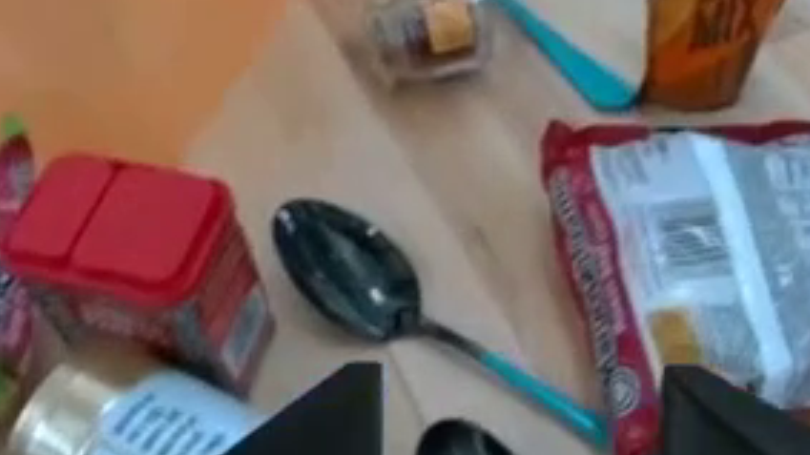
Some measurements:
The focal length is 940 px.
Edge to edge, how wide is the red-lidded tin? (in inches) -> 2.2 inches
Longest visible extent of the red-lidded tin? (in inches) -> 3.2 inches
